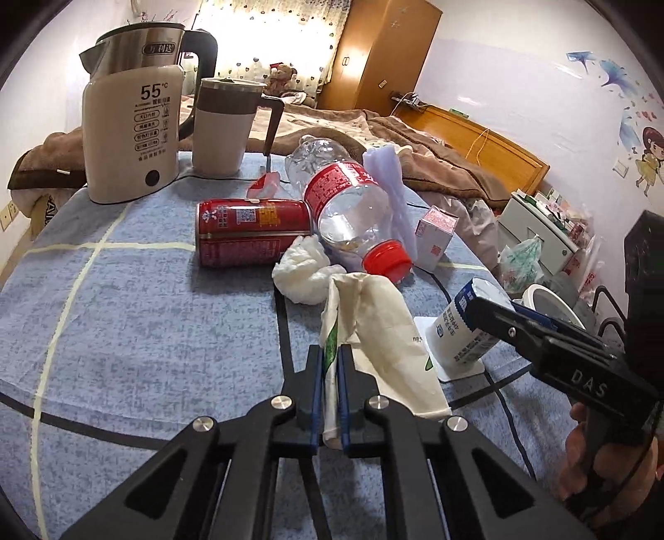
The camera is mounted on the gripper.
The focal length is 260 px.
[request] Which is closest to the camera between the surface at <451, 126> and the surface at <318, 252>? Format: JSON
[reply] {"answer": "surface at <318, 252>"}
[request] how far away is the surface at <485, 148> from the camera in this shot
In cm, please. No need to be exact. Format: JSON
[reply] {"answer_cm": 124}
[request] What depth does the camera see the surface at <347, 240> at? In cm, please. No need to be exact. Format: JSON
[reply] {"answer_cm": 17}
